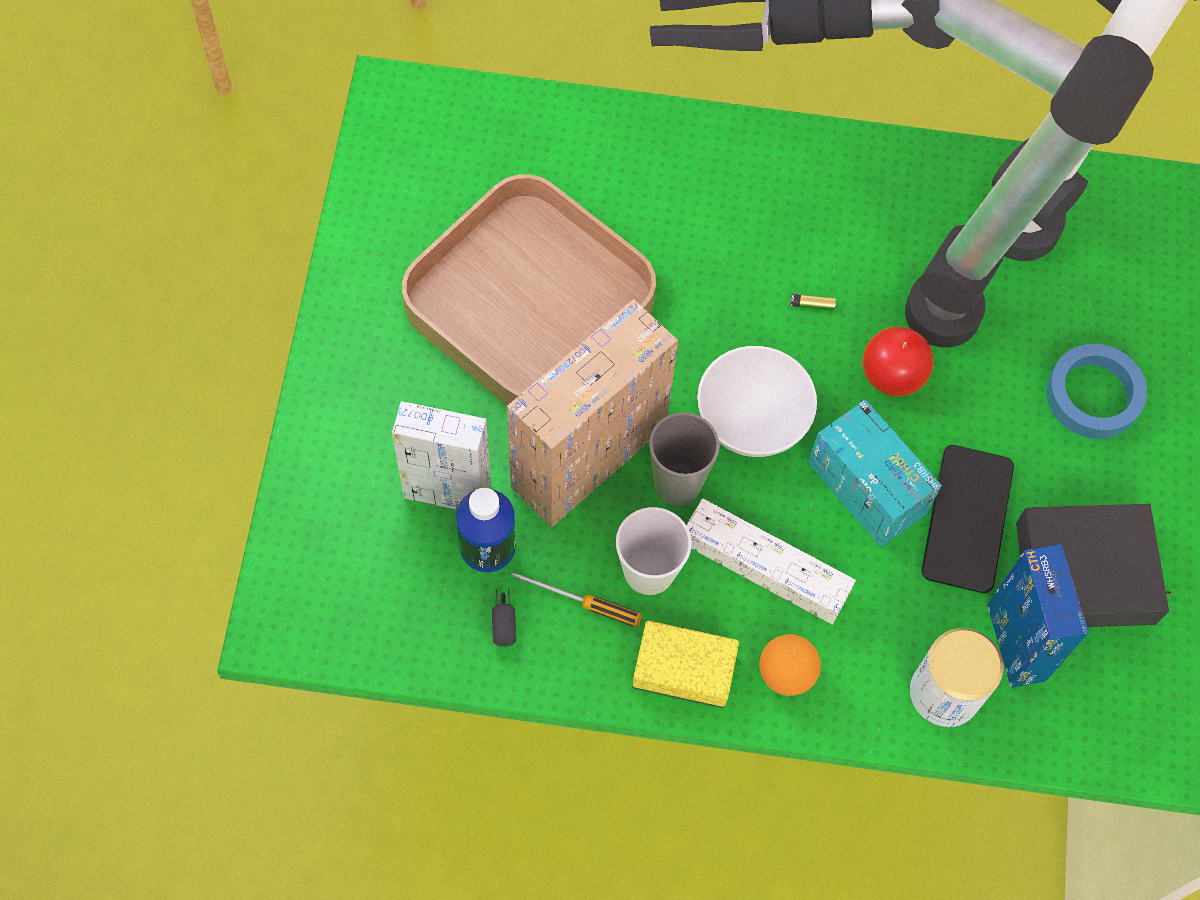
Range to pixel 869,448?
It's about 6.3 ft away.

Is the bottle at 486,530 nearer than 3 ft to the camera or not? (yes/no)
No.

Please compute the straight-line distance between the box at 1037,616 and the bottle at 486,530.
approx 1.8 ft

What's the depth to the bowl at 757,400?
Looks like 6.7 ft.

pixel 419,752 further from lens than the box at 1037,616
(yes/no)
Yes.

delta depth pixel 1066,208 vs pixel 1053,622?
by 0.9 ft

